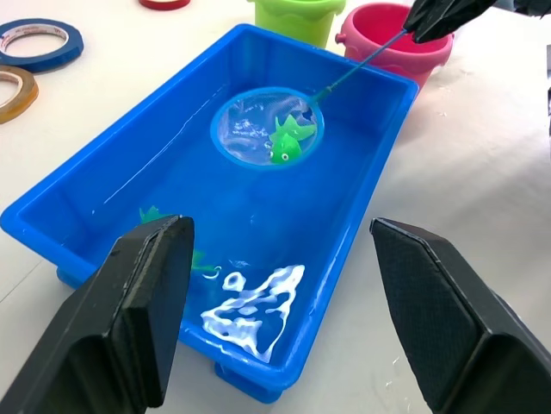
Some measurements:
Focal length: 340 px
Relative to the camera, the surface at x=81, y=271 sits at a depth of 16.2 cm.
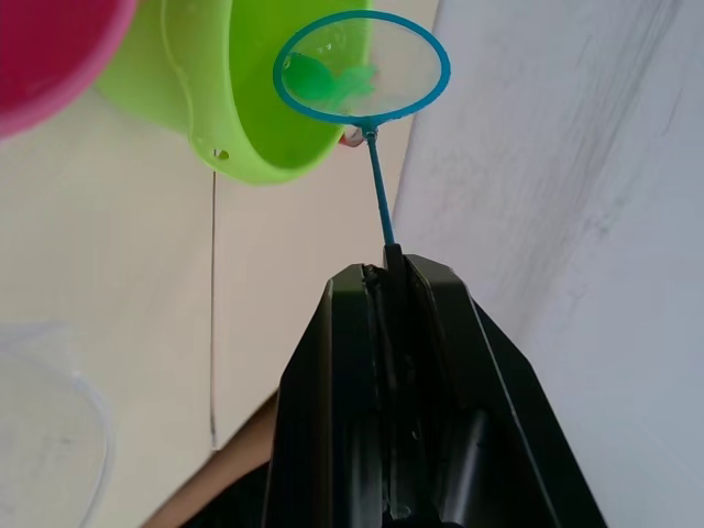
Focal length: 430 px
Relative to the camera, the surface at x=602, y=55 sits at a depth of 50.2 cm.
